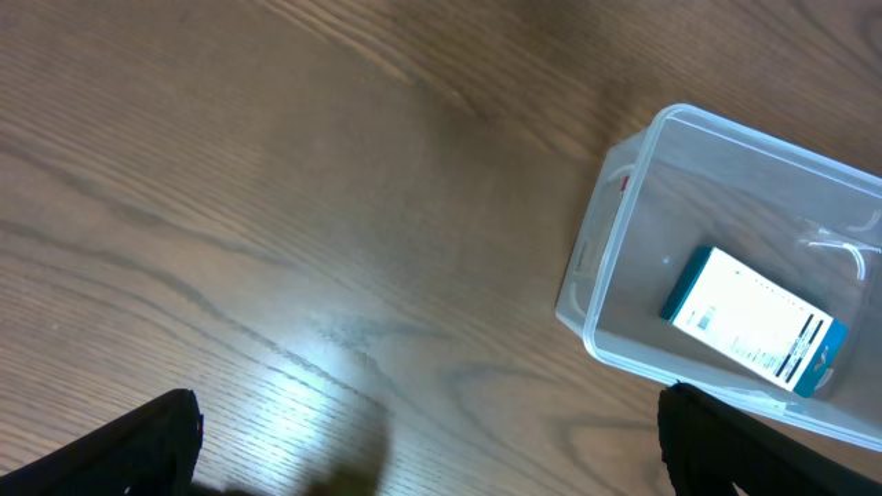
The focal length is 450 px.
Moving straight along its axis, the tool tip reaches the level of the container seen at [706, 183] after 12.7 inches.
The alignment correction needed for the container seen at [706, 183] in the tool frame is 9.4 inches right and 2.1 inches down.
